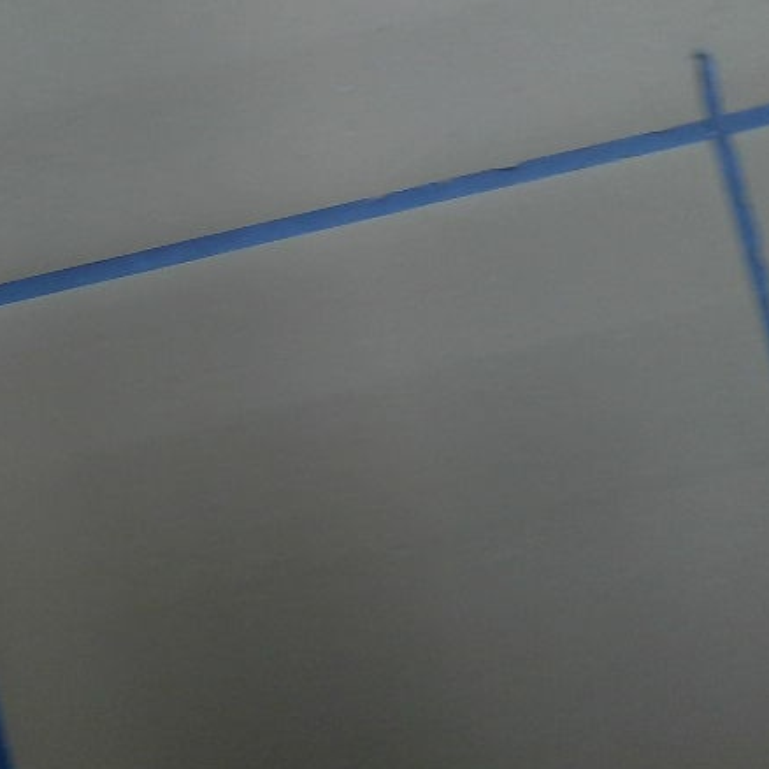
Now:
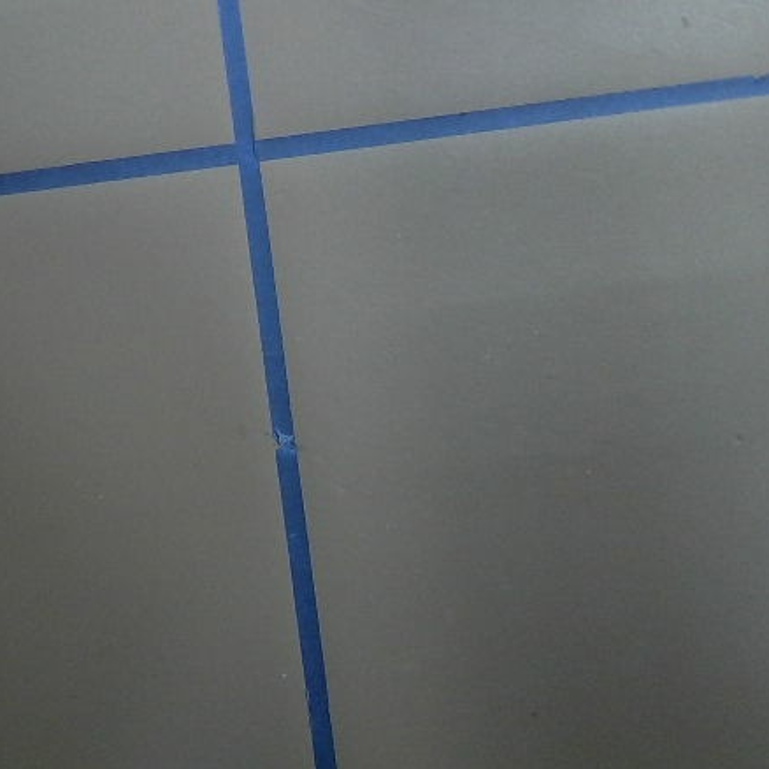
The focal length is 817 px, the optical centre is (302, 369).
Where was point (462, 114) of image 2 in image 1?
[97, 260]
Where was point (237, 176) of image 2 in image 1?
out of view
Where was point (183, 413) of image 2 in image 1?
out of view
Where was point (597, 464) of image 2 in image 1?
[271, 582]
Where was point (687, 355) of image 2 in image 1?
[344, 465]
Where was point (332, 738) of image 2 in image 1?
out of view
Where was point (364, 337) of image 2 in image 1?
[27, 488]
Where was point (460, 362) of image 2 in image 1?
[125, 500]
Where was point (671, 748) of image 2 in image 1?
out of view
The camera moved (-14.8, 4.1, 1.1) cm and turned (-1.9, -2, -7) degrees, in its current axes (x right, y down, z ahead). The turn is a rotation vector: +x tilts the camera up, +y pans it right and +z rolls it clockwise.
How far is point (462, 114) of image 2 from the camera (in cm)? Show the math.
In image 1: (97, 260)
Lens distortion: small
With the camera's turn undone = (97, 260) rotated by (1.9, 2, 7) degrees = (142, 211)
Shift in x = 142 − 462 = -320 px
Pixels from centre = 142 − 302 = -160 px
Depth = (focal length × move right − pixels from centre × move ahead) ÷ shift = (817 × (-14.8) − (-160) × 1.1) ÷ (-320) = (-12091.6 − (-176)) ÷ (-320) = -11915.6 ÷ (-320) = 37.2 cm
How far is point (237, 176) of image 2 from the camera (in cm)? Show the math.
In image 1: out of view, so can't triangulate
Depth by eye ≈ 37.4 cm
